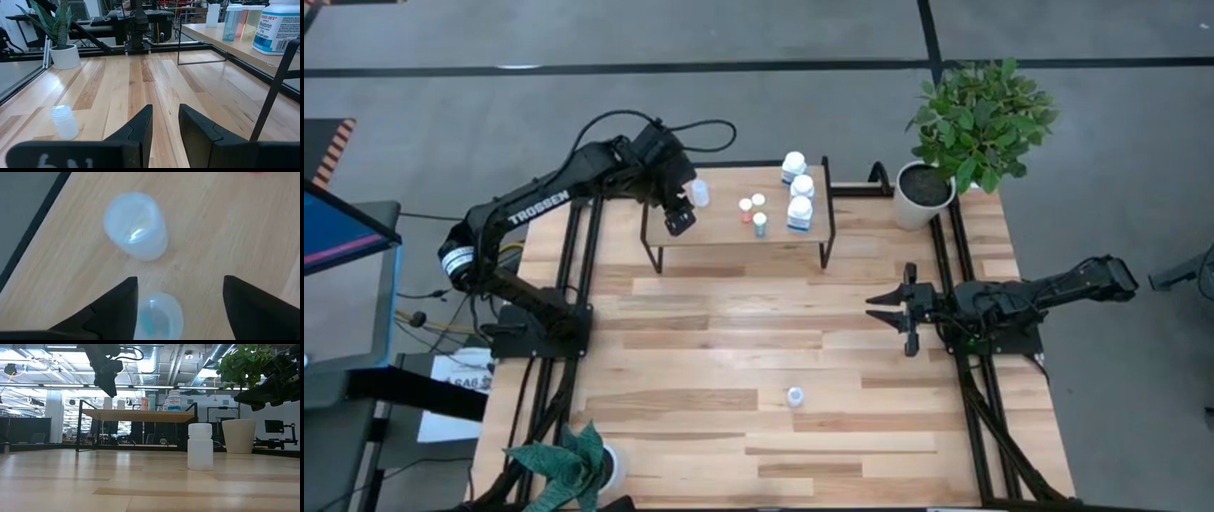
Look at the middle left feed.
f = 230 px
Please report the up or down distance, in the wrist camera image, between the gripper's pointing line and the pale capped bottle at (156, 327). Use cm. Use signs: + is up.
-5.7
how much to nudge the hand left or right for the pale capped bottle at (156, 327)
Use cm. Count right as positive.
-1.2
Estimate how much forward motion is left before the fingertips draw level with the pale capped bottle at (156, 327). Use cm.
4.1
